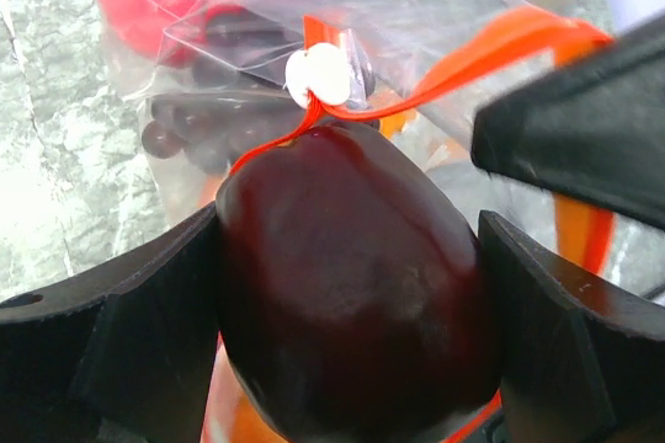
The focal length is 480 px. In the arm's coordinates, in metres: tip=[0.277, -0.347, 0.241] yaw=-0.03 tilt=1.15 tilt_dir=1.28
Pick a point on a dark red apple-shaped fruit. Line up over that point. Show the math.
Dark red apple-shaped fruit: at (360, 327)
Going straight down, the gripper lands at: (362, 219)
Error right in the picture ≈ -0.023 m
Error up in the picture ≈ -0.025 m
Picture right, in the arm's axes = (cos(yaw), sin(yaw)) = (cos(-0.03), sin(-0.03)) = (1.000, -0.030)
Picture up, in the arm's axes = (-sin(yaw), cos(yaw)) = (0.030, 1.000)
Move = error right × picture right + error up × picture up = -0.023 × (1.000, -0.030) + (-0.025) × (0.030, 1.000) = (-0.024, -0.024) m
Goal = tip + move = (0.277, -0.347) + (-0.024, -0.024) = (0.253, -0.371) m
Length of the move = √((-0.024)² + (-0.024)²) = 0.034 m
Lined up before the move (within 0.02 m)? 0.034 ≥ 0.02, so no
